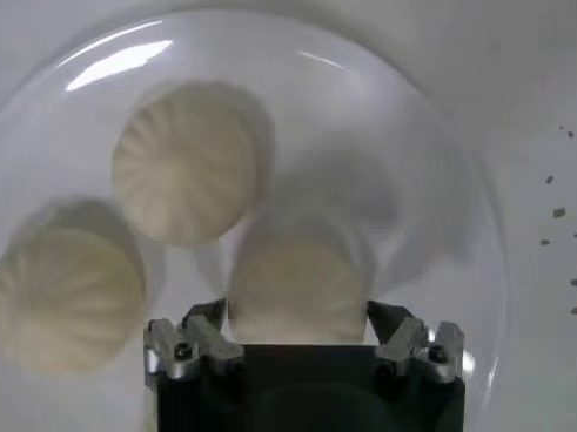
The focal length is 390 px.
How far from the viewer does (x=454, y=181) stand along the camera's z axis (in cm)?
22.4

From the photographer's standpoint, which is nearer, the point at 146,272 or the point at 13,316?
the point at 13,316

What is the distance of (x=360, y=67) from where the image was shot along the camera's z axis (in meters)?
0.212

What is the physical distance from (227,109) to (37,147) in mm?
108

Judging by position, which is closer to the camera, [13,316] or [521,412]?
[13,316]

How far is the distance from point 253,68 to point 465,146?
0.138 meters

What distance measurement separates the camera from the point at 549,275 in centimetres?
24.9

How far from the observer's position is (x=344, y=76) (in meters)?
0.215

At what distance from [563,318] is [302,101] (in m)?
0.218

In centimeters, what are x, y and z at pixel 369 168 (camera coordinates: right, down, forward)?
(4.8, -2.8, 23.0)

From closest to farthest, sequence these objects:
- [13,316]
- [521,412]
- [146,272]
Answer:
[13,316] → [146,272] → [521,412]

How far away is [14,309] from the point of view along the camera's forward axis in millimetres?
189

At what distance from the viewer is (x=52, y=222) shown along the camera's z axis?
0.222 meters

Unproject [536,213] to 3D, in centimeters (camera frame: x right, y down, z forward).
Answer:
(15.7, -0.2, 24.6)

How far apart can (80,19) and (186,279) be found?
0.556 ft

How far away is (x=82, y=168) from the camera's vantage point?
0.721ft

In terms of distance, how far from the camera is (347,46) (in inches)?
8.23

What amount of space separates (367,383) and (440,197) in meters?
0.128

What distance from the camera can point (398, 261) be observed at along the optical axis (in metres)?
0.237

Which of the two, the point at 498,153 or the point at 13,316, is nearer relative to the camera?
the point at 13,316

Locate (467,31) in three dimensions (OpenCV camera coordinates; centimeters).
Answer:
(11.0, -11.4, 23.8)

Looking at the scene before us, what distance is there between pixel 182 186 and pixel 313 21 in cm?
12.7

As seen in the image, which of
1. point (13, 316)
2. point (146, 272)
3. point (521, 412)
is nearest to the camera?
point (13, 316)
